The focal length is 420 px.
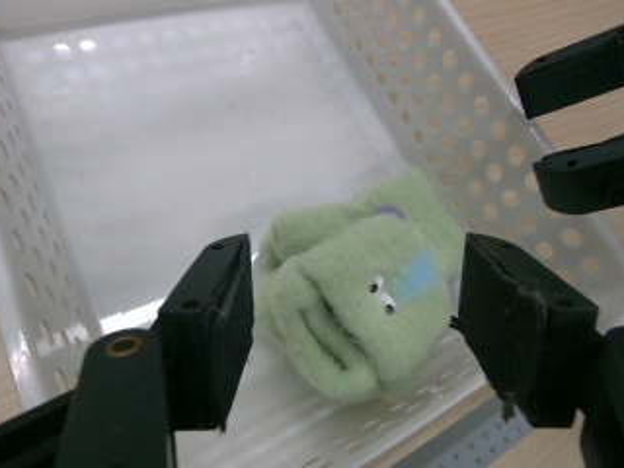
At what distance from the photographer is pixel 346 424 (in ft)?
0.646

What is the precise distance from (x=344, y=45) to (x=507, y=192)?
15.0 centimetres

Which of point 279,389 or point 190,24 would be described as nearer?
point 279,389

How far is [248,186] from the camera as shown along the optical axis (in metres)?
0.234

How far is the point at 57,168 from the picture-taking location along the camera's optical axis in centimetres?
21.1

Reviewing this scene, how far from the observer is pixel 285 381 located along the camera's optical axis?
198 mm

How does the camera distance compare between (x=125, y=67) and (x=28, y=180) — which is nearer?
(x=28, y=180)

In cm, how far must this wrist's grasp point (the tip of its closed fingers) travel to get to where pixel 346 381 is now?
6.9

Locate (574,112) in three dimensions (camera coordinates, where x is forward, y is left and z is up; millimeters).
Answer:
(326, -207, 96)

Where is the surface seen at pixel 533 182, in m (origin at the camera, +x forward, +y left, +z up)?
(0.193, -0.103, 0.024)

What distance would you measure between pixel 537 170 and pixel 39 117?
23.3 centimetres

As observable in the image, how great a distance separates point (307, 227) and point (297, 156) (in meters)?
0.077

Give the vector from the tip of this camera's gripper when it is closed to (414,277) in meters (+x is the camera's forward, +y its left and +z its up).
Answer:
(0.065, -0.030, -0.011)

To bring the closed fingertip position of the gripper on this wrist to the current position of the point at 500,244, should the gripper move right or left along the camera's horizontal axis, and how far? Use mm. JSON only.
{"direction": "right", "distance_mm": 29}

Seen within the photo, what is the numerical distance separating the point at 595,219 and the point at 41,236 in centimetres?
22.3

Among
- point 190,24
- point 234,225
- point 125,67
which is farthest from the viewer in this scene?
point 190,24

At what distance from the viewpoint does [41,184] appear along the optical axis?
0.202m

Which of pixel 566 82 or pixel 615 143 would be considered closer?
pixel 615 143

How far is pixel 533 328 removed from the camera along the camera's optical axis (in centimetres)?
7.1

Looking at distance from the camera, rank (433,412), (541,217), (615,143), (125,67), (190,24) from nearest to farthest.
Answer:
(615,143) < (433,412) < (541,217) < (125,67) < (190,24)

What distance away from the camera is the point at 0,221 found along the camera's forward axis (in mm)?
122

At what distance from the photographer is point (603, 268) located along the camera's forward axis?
0.176 meters

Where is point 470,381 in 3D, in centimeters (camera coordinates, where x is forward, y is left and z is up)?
(17.1, -6.5, -6.0)

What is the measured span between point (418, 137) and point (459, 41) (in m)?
0.061

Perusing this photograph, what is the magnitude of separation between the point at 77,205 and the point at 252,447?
14.0 cm

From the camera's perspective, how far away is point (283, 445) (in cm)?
18.8

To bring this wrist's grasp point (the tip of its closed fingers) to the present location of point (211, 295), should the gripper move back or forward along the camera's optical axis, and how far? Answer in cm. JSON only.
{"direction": "back", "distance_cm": 3.7}
